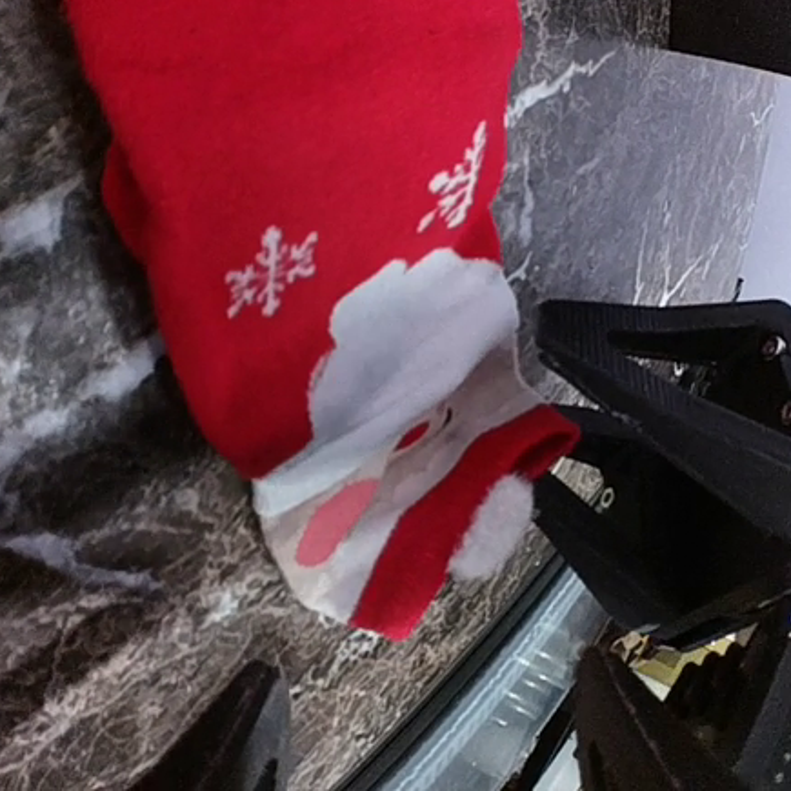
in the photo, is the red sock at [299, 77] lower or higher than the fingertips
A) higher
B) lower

A)

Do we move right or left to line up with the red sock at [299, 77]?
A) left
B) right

A)

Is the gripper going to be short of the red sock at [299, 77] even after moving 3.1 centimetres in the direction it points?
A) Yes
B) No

B)

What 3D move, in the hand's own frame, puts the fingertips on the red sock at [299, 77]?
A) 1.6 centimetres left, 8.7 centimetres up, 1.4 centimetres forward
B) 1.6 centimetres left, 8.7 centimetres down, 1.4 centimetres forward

A)

